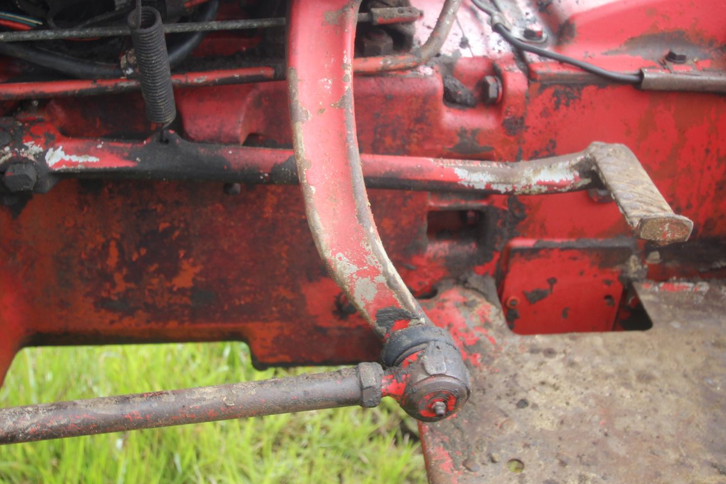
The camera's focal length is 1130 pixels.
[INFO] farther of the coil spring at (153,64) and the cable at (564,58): the cable
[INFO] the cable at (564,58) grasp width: 5 millimeters
